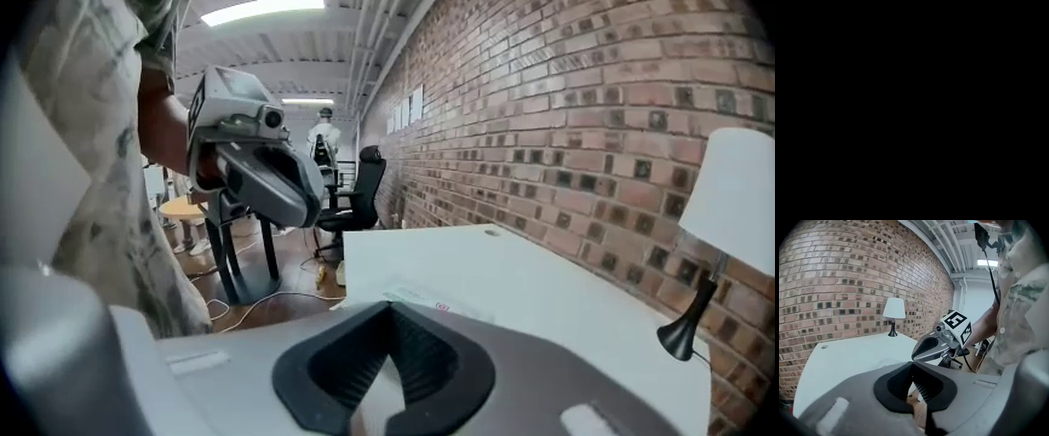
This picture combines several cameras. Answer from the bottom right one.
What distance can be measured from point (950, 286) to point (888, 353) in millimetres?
2594

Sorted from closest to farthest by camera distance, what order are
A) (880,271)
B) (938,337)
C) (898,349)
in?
(938,337)
(898,349)
(880,271)

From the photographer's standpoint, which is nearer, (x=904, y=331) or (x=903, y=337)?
(x=903, y=337)

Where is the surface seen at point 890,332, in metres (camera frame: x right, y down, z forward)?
(-0.226, 0.048, 0.635)

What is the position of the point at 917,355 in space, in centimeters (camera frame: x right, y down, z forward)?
(0.9, 7.3, 17.1)

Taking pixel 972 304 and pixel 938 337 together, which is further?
pixel 972 304

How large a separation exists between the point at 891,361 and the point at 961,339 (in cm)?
32.3

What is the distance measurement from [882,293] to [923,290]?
671mm

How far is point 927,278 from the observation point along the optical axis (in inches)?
39.40

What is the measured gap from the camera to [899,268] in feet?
1.991

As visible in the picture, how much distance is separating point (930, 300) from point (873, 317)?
103.6cm

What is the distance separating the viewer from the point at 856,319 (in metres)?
0.458

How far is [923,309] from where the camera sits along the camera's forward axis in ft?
3.679

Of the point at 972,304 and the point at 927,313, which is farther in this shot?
the point at 972,304

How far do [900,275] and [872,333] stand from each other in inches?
27.51

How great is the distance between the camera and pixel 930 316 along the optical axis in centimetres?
135.5

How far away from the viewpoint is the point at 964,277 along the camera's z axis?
1560 mm

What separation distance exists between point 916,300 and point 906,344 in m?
0.680

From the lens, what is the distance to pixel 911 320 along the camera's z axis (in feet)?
3.174

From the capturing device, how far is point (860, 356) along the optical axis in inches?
11.58

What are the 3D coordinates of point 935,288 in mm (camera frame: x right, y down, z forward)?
(432, -811, 1246)

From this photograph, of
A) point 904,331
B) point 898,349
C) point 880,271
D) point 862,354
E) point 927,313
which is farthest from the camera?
point 927,313

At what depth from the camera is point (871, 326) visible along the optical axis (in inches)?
22.43
